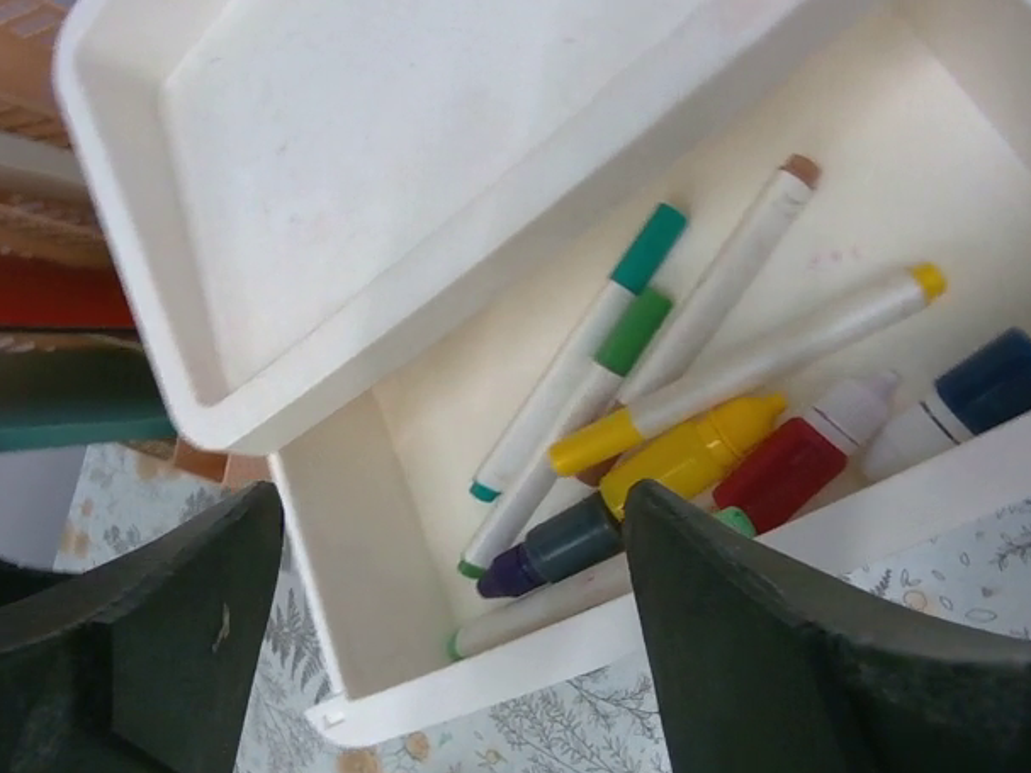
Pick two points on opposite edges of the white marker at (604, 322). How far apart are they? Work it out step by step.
Physical size ≈ 12.1 cm
Endpoints: (484, 500), (679, 212)
Size in pixels = √((679 − 484)² + (500 − 212)²) = 348 px
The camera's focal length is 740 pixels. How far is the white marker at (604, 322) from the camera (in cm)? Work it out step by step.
Depth = focal length × physical size / size in pixels = 740 × 12.1 / 348 = 25.7 cm
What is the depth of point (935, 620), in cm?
7.8
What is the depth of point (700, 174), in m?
0.244
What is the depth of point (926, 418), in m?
0.189
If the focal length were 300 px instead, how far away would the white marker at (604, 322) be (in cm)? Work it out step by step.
Depth = focal length × physical size / size in pixels = 300 × 12.1 / 348 = 10.4 cm
